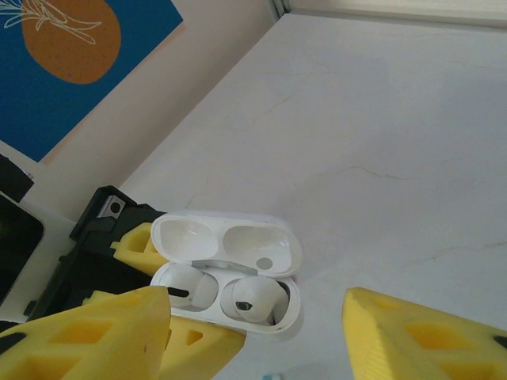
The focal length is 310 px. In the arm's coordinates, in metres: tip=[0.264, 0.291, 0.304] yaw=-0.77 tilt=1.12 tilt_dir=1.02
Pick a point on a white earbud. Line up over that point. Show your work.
White earbud: at (257, 300)
Spot straight below the gripper: (277, 314)
Gap right in the picture ≈ -0.006 m
Gap up in the picture ≈ 0.005 m
Picture right, in the arm's axes = (cos(yaw), sin(yaw)) = (cos(-0.77), sin(-0.77)) = (0.718, -0.696)
Picture up, in the arm's axes = (-sin(yaw), cos(yaw)) = (0.696, 0.718)
Move = gap right * picture right + gap up * picture up = -0.006 * (0.718, -0.696) + 0.005 * (0.696, 0.718) = (-0.001, 0.008) m
Goal = tip + move = (0.264, 0.291) + (-0.001, 0.008) = (0.263, 0.299) m
Length of the move = sqrt((-0.001)^2 + 0.008^2) = 0.008 m
Lined up before the move (within 0.02 m)? 0.008 < 0.02, so yes
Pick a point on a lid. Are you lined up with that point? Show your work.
Lid: at (230, 241)
Spot straight below the gripper: (277, 314)
Gap right in the picture ≈ -0.010 m
Gap up in the picture ≈ 0.021 m
Picture right, in the arm's axes = (cos(yaw), sin(yaw)) = (cos(-0.77), sin(-0.77)) = (0.718, -0.696)
Picture up, in the arm's axes = (-sin(yaw), cos(yaw)) = (0.696, 0.718)
Move = gap right * picture right + gap up * picture up = -0.010 * (0.718, -0.696) + 0.021 * (0.696, 0.718) = (0.007, 0.022) m
Goal = tip + move = (0.264, 0.291) + (0.007, 0.022) = (0.271, 0.313) m
Length of the move = sqrt(0.007^2 + 0.022^2) = 0.023 m
Lined up (within 0.02 m)? 0.023 >= 0.02, so no
